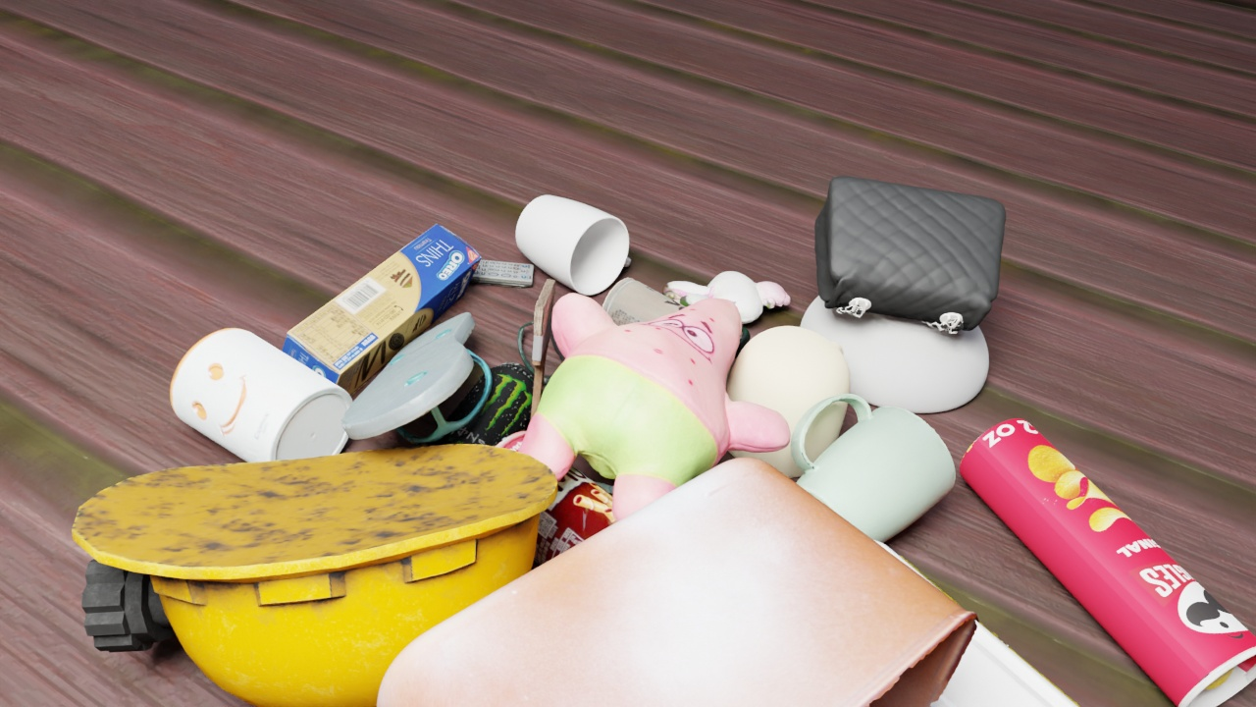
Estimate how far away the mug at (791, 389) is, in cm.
73.1
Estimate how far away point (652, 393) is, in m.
0.59
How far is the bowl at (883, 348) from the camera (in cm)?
84.2
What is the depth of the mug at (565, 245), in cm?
90.5
